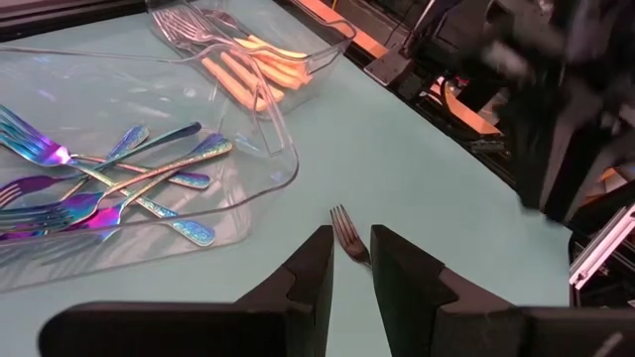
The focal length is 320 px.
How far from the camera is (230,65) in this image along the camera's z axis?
1.463 feet

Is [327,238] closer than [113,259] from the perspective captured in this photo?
Yes

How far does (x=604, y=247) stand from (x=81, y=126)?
68.9 cm

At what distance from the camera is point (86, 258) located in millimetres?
252

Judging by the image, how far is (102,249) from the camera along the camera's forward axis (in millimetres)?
261

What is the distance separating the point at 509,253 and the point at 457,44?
0.312m

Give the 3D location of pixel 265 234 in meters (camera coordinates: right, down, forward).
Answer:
(-0.056, 0.054, 0.327)

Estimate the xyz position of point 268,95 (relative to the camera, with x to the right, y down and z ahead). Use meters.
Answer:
(-0.072, -0.119, 0.444)

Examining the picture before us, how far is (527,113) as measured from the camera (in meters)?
0.214

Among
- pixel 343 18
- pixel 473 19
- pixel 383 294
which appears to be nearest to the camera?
pixel 383 294

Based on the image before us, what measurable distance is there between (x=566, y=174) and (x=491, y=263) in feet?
0.773

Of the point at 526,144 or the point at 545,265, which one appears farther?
the point at 545,265

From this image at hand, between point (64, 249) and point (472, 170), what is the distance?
539 mm

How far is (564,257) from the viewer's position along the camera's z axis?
19.39 inches

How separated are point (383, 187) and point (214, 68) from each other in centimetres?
28.1

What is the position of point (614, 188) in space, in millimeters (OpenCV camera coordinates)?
(447, 11, 482)

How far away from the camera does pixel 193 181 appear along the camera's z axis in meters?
0.326

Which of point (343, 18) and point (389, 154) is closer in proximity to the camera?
point (389, 154)

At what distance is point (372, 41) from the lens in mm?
637

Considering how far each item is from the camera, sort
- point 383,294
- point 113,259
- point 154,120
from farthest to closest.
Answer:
point 154,120 → point 113,259 → point 383,294

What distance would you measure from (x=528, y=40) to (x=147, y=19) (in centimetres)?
47.1

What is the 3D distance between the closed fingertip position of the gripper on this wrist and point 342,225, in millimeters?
256

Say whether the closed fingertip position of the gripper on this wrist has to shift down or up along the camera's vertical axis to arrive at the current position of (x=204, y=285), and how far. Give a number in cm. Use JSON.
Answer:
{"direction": "down", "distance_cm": 7.0}

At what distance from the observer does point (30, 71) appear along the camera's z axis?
33.0cm

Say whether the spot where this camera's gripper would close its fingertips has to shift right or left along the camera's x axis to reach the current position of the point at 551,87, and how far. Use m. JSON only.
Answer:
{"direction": "right", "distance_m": 0.134}

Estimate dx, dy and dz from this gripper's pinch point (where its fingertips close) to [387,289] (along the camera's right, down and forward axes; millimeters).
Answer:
(8, 9, -24)

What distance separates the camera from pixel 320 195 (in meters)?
0.383
